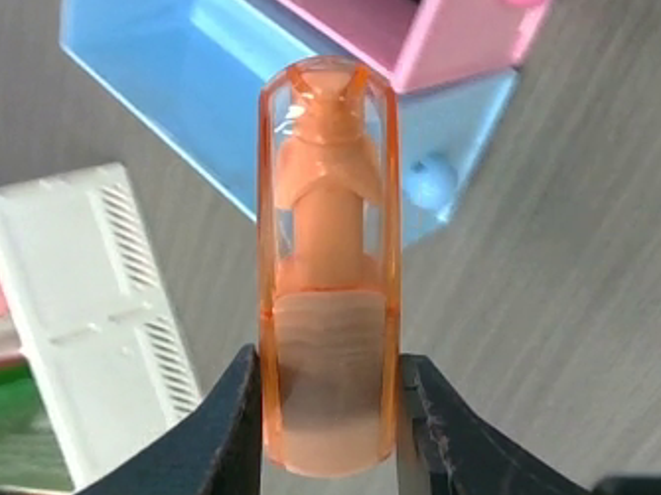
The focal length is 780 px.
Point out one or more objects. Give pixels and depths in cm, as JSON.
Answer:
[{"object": "orange marker", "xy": [328, 282], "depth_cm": 13.1}]

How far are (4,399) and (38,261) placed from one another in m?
0.073

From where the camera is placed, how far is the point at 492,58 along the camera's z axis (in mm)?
262

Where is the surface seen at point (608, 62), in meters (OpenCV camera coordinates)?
(0.094, -0.063, 0.259)

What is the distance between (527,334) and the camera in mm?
307

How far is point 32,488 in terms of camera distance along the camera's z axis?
440mm

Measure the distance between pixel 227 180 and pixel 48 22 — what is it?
234 mm

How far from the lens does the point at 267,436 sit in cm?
14.2

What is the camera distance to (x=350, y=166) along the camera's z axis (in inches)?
4.97

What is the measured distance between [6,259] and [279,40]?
176 millimetres

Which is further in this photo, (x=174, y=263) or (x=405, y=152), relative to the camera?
(x=174, y=263)

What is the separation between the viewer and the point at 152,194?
44.1 centimetres

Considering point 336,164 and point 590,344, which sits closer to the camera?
point 336,164

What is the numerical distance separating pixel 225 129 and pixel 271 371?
203mm

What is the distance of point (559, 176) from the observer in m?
0.281

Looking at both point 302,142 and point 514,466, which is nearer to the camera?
point 514,466

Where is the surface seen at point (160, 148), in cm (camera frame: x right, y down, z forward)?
(-9.2, -5.3, 42.5)

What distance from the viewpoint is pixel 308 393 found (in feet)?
0.451
